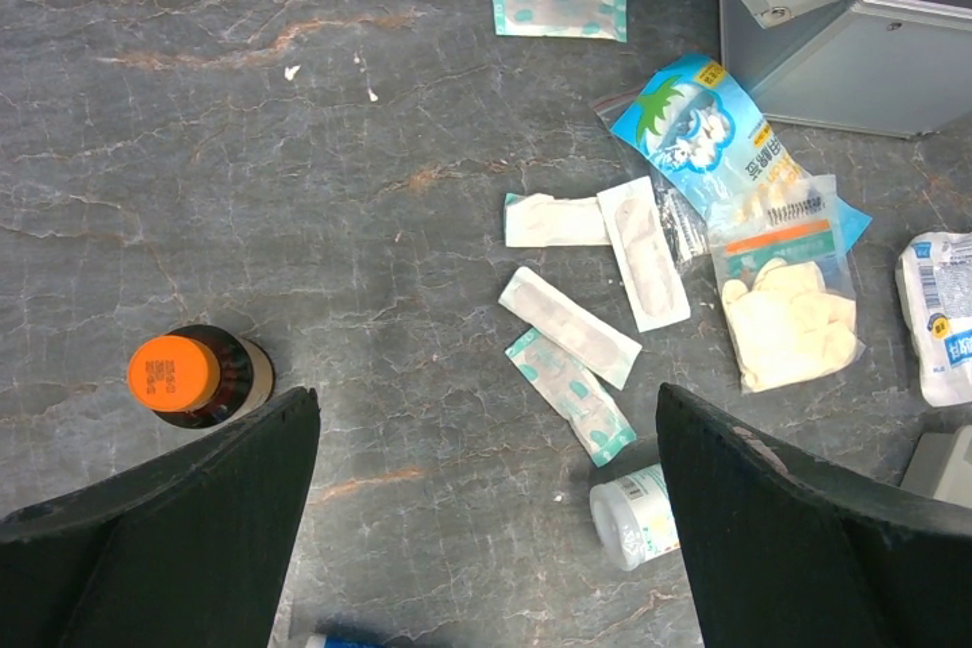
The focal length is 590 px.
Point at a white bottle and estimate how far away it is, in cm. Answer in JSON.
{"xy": [632, 513], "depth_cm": 29.7}
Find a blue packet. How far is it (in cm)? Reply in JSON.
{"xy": [695, 127], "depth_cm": 34.4}
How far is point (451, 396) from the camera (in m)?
0.329
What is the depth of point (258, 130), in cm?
32.7
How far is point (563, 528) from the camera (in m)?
0.332
